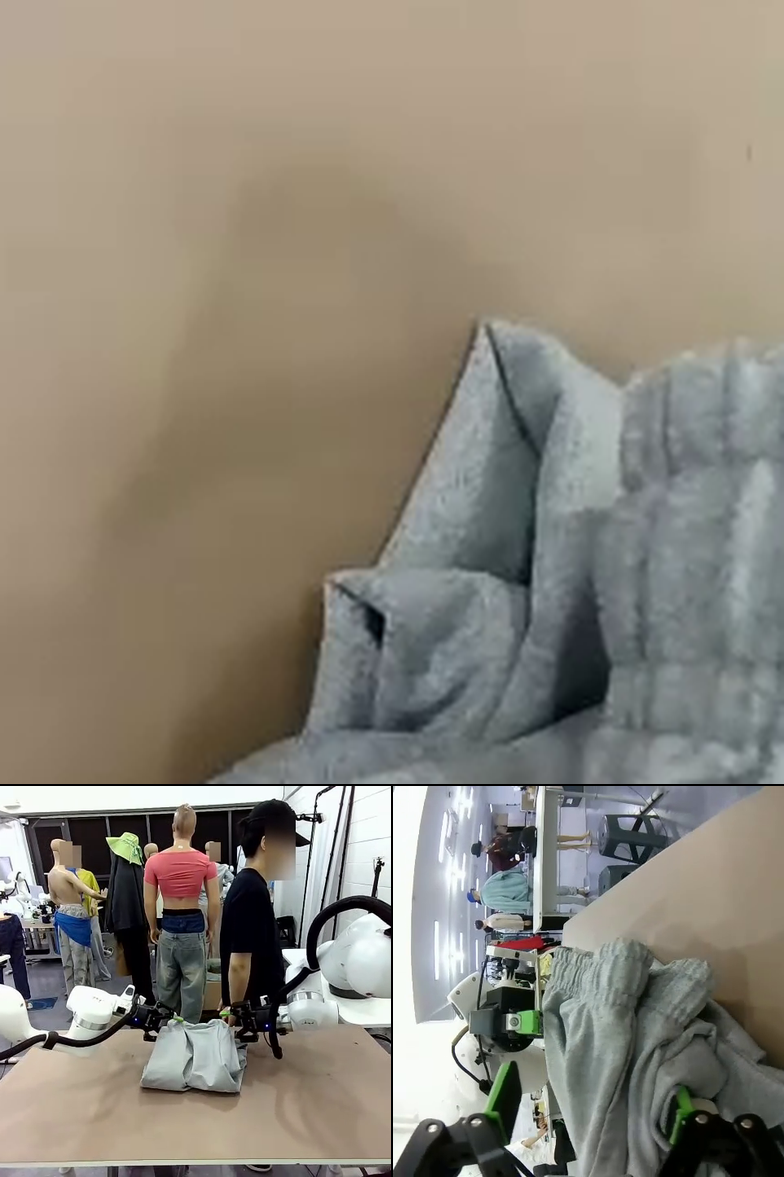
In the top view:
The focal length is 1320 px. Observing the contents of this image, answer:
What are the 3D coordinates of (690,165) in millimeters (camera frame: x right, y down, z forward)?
(51, -40, 224)

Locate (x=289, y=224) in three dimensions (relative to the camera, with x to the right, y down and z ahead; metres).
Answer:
(-0.013, -0.020, 0.161)

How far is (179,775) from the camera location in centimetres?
15.9

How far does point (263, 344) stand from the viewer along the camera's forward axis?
0.528ft

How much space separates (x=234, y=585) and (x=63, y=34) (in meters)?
0.069

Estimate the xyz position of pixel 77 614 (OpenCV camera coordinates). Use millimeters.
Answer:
(-36, 24, 146)

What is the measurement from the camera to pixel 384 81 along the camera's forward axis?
17.0 centimetres

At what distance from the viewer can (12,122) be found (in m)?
0.132

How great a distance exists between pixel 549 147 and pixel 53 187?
3.30 inches

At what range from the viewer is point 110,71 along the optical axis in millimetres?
140

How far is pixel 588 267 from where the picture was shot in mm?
206

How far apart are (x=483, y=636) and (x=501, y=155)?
68 millimetres

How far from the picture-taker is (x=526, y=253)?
195 millimetres

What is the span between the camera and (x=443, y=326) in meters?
0.185

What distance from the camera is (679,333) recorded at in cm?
22.9
